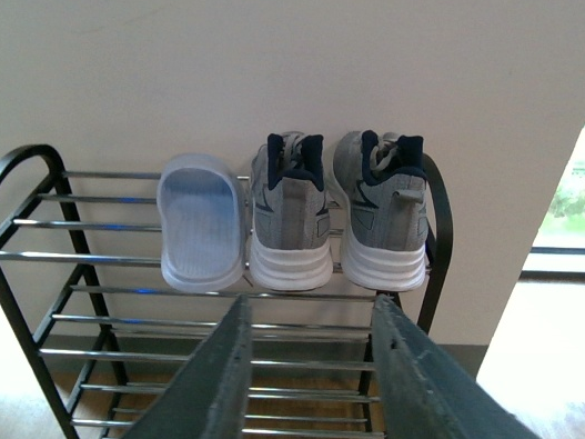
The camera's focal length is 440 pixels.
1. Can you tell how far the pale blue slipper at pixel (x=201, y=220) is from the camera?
It's roughly 0.475 metres from the lens.
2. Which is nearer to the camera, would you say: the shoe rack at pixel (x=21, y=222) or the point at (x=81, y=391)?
The shoe rack at pixel (x=21, y=222) is closer to the camera.
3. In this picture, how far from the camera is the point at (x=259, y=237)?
It's about 0.399 metres away.
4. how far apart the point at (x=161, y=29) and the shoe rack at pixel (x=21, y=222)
roughly 0.274 metres
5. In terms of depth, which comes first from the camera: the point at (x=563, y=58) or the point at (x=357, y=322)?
The point at (x=563, y=58) is closer.
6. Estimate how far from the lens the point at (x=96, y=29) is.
Around 0.500 metres.
